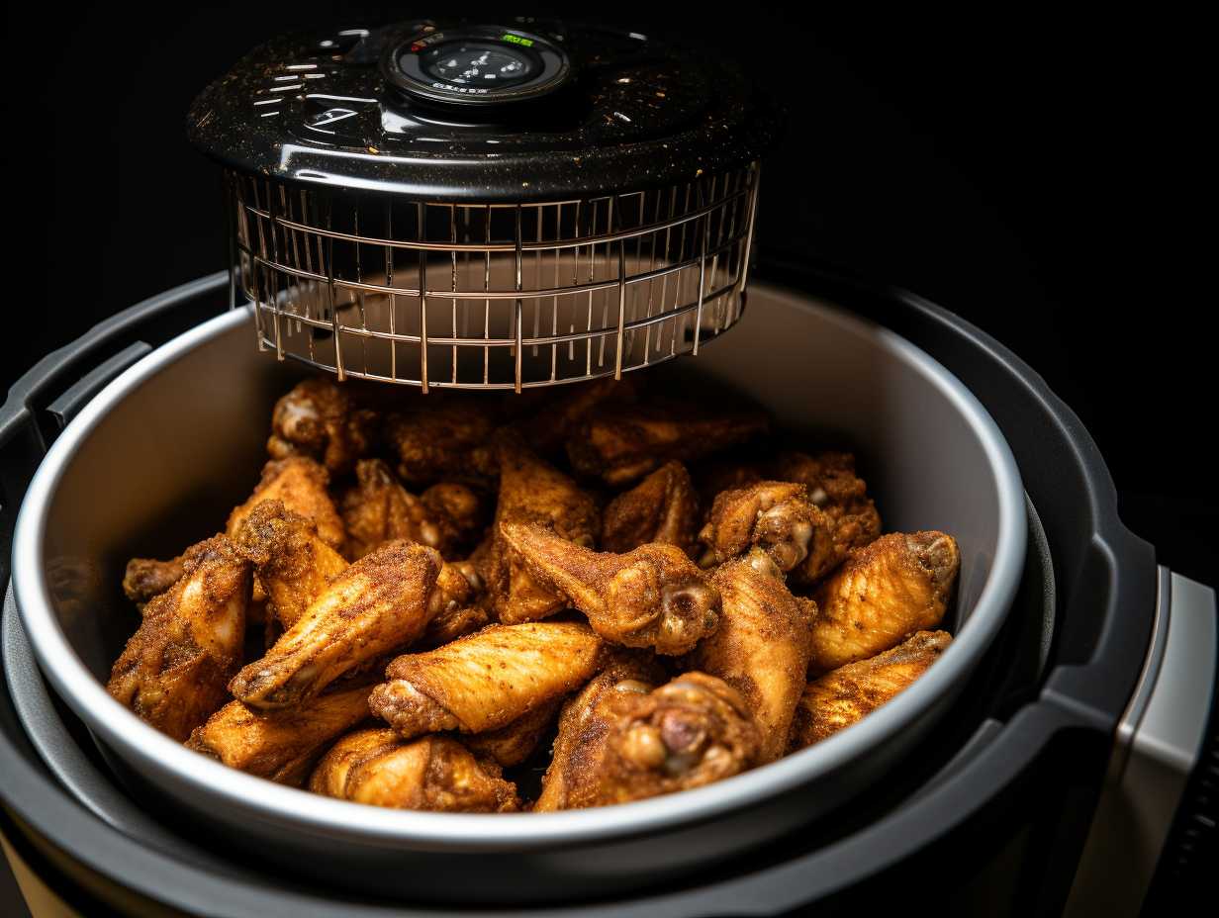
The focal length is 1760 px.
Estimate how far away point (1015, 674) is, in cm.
48.3
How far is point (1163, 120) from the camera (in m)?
0.673
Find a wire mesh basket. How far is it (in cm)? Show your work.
Position in the image: (489, 279)
Endpoints: (233, 283), (745, 276)
Size in the image = √((745 - 233)² + (283 - 276)²) = 512 px
Actual size ≈ 17.5 cm
Depth = focal length · actual size / size in the image = 1760 · 17.5 / 512 = 60.2 cm
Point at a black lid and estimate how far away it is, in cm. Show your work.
Position in the image: (482, 112)
Endpoints: (194, 108), (779, 112)
Size in the image = √((779 - 194)² + (112 - 108)²) = 585 px
Actual size ≈ 16.7 cm
Depth = focal length · actual size / size in the image = 1760 · 16.7 / 585 = 50.2 cm
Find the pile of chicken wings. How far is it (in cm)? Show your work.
Position in the image: (529, 603)
Endpoints: (133, 634), (956, 573)
Size in the image = √((956 - 133)² + (634 - 573)²) = 825 px
Actual size ≈ 24.3 cm
Depth = focal length · actual size / size in the image = 1760 · 24.3 / 825 = 51.8 cm
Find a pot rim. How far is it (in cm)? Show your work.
Position in the image: (495, 824)
Endpoints: (48, 678), (999, 627)
Size in the image = √((999 - 48)² + (678 - 627)²) = 952 px
Actual size ≈ 23.3 cm
Depth = focal length · actual size / size in the image = 1760 · 23.3 / 952 = 43.1 cm
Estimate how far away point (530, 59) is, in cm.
51.9
